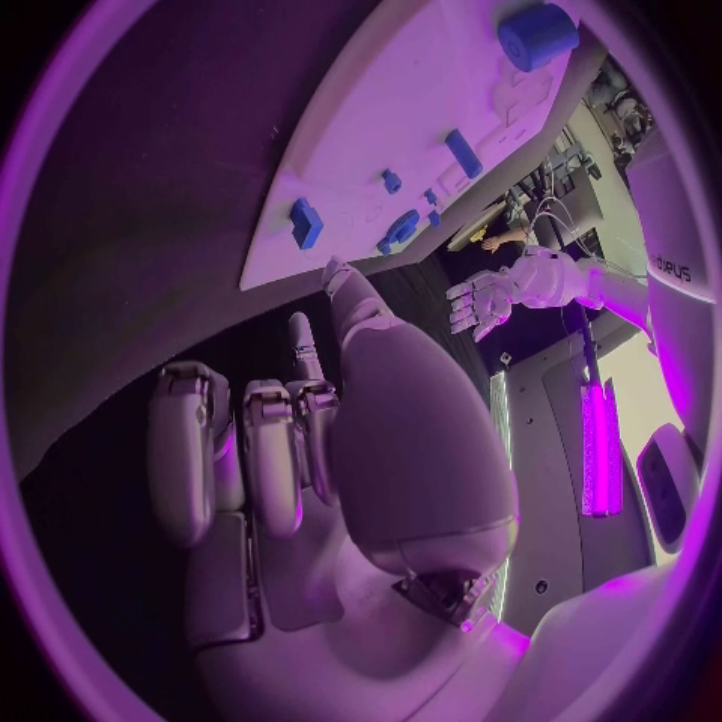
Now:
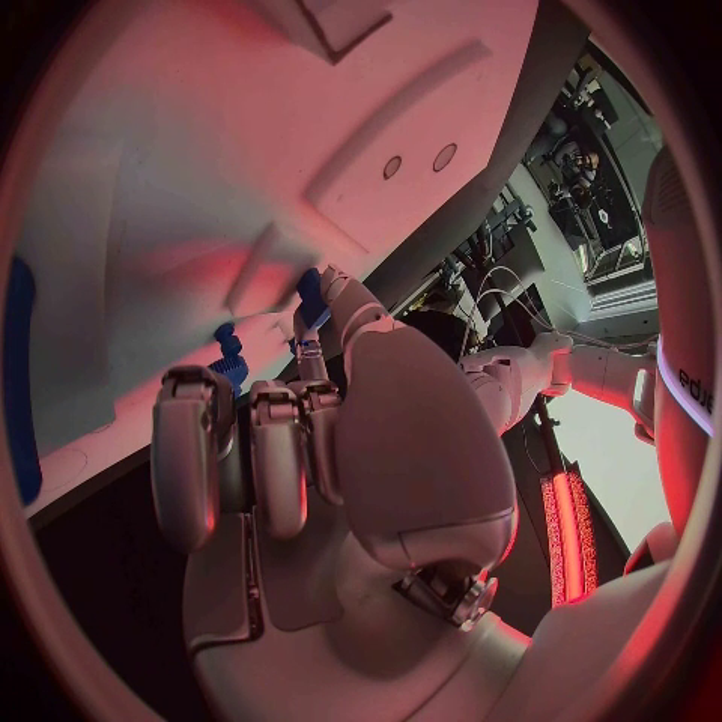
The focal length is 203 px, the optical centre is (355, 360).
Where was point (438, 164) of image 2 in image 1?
[517, 136]
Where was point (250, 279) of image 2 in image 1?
[453, 170]
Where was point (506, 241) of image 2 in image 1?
[567, 182]
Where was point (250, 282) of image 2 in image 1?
[453, 171]
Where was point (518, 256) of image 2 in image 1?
[578, 200]
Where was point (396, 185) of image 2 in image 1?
[500, 145]
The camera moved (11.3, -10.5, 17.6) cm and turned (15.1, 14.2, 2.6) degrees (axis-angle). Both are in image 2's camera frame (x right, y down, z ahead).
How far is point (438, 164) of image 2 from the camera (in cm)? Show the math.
In image 1: (517, 136)
Lens distortion: too large to triangulate
Depth: about 10.6 cm
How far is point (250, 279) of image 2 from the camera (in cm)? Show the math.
In image 1: (453, 170)
Lens distortion: too large to triangulate
Depth: about 9.1 cm
